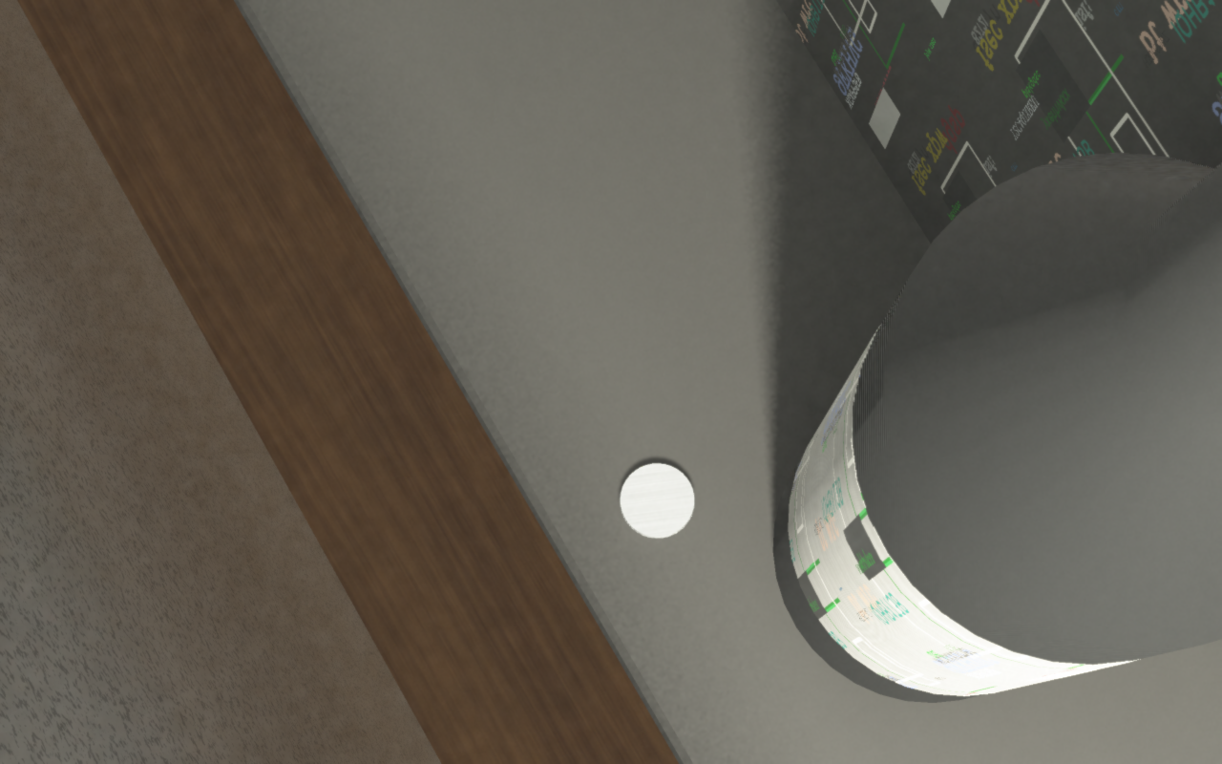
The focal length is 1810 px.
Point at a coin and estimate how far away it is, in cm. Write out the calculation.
Pixel: (657, 500)
Opposite edges: (657, 463), (657, 538)
Apparent size = 538 − 463 = 75 px
Actual size ≈ 1.9 cm
Distance from the camera = focal length × actual size / apparent size = 1810 × 1.9 / 75 = 45.9 cm
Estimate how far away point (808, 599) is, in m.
0.408
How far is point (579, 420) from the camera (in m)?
0.460
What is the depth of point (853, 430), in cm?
30.4
